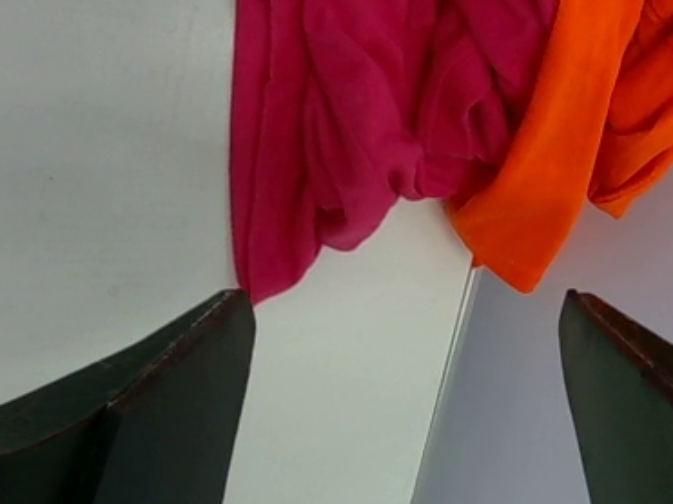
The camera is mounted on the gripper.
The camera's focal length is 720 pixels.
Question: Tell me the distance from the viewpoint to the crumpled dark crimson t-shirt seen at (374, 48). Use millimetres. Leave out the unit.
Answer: 285

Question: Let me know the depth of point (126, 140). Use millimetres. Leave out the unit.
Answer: 259

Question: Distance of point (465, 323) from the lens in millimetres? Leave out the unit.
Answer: 465

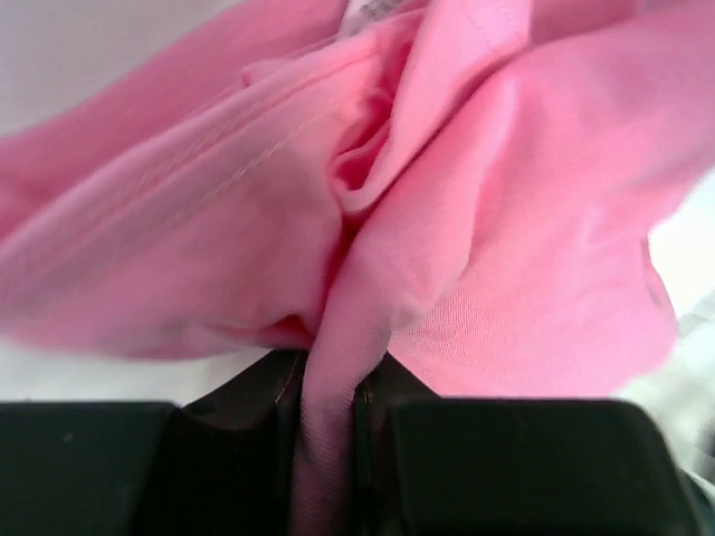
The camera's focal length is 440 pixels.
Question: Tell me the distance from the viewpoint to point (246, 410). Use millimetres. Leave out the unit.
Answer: 71

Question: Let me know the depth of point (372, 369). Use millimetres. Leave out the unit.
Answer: 96

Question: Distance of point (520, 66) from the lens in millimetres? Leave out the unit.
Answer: 139

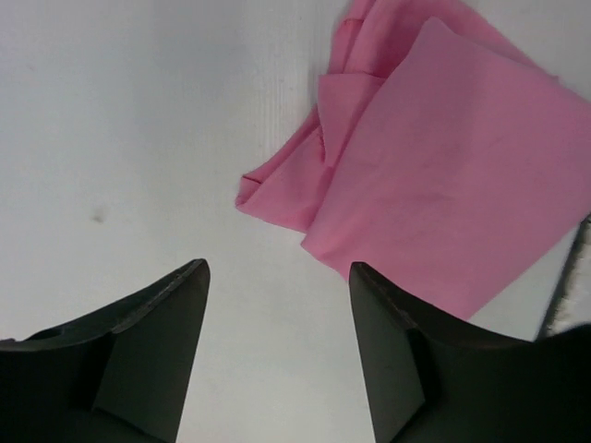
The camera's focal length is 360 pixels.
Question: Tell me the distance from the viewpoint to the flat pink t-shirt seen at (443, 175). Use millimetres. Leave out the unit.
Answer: 256

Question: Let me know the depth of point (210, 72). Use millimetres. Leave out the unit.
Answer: 293

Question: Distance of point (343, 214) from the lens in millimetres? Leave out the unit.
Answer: 280

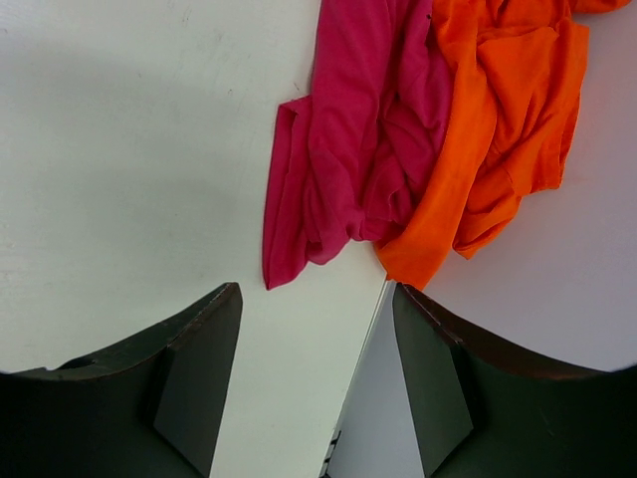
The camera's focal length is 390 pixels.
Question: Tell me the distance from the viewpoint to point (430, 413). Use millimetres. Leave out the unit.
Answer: 101

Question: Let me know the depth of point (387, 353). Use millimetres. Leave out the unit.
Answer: 485

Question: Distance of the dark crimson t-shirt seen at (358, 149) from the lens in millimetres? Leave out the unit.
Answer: 319

